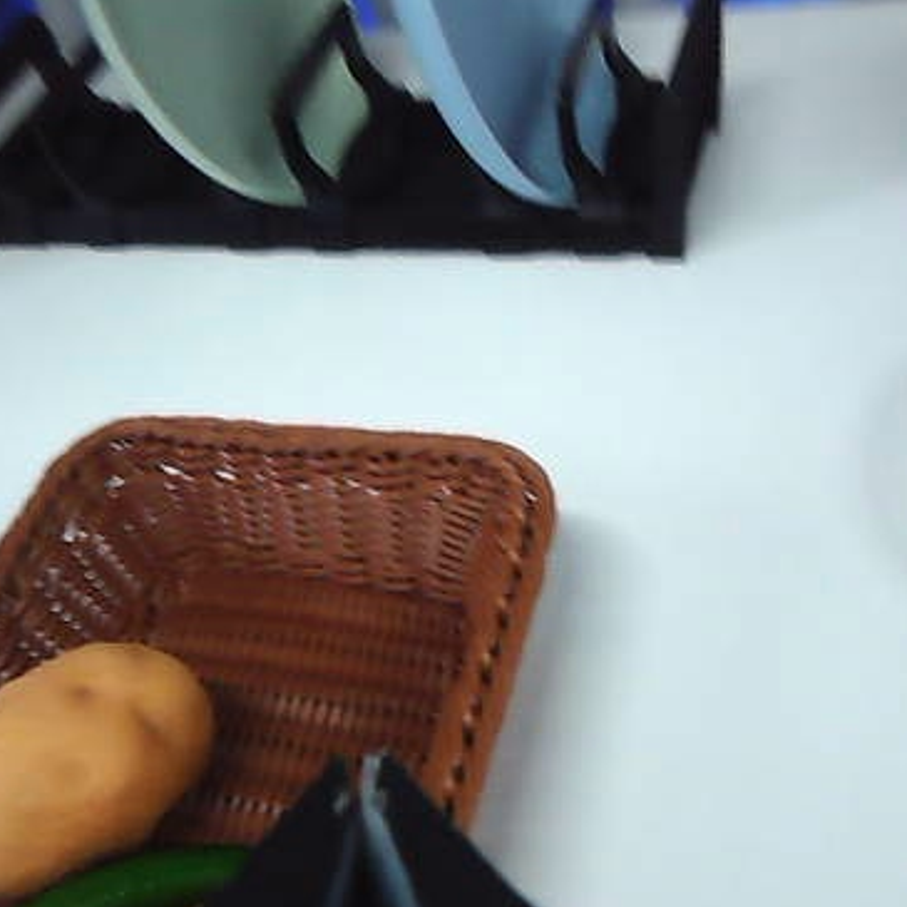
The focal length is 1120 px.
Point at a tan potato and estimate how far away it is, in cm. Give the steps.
Position in the image: (63, 771)
Opposite edges: (25, 674), (109, 855)
Size in pixels = √((109 - 25)² + (855 - 674)²) = 200 px
Actual size ≈ 6.3 cm
Distance = focal length × actual size / size in pixels = 1120 × 6.3 / 200 = 35.3 cm
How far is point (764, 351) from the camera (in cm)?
49.5
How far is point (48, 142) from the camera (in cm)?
67.6
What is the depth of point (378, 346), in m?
0.559
